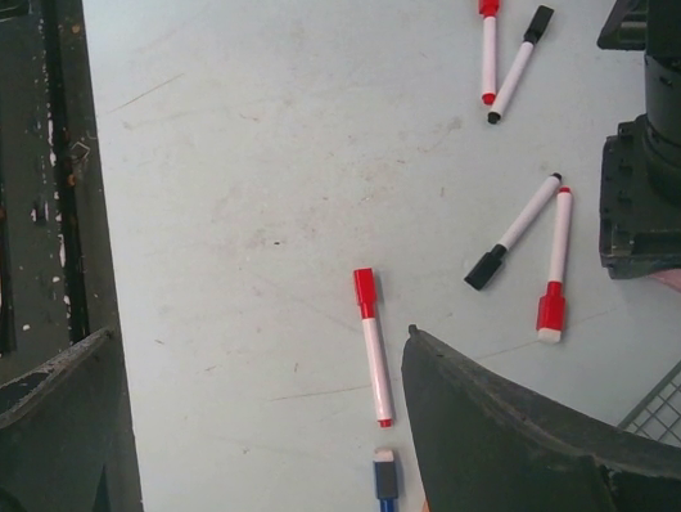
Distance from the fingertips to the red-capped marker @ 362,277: 235 millimetres.
